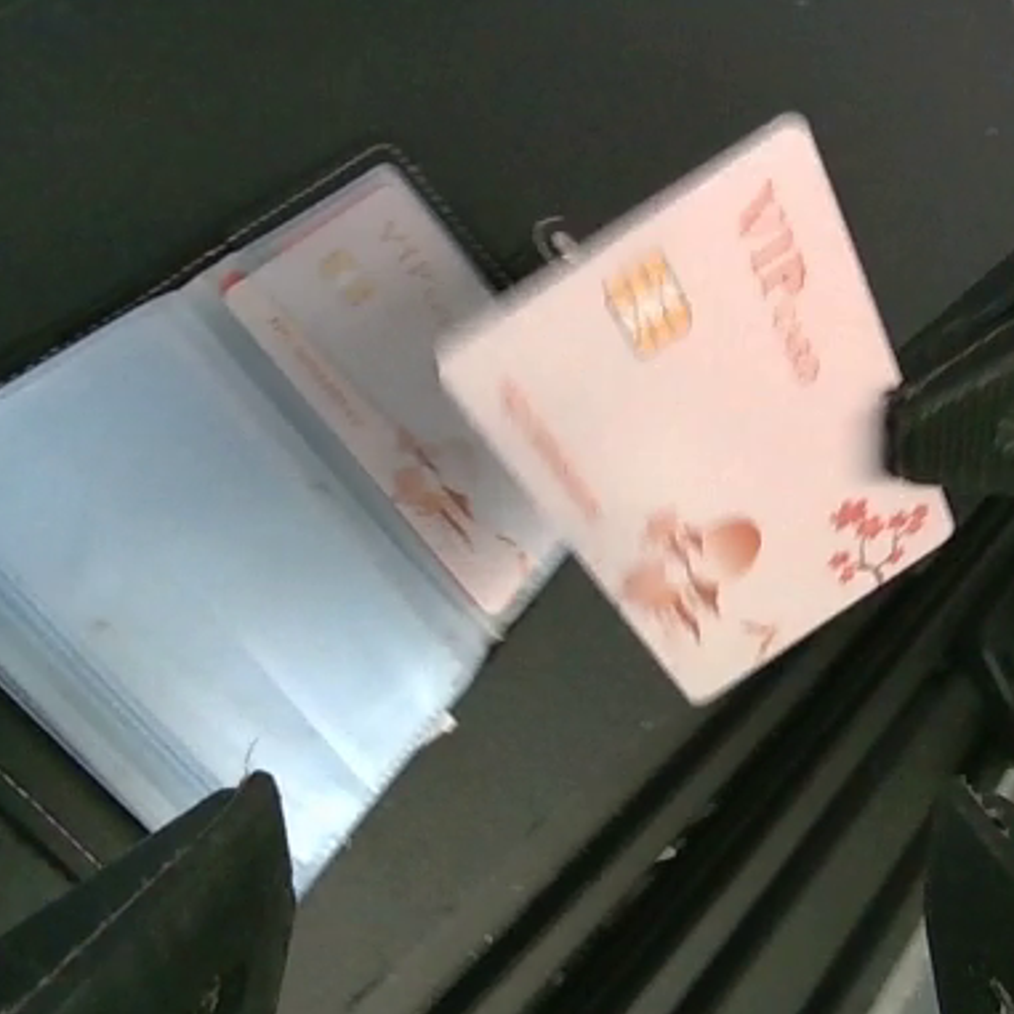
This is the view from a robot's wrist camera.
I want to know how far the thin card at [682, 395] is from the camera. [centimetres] 13.9 cm
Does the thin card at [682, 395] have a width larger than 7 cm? No
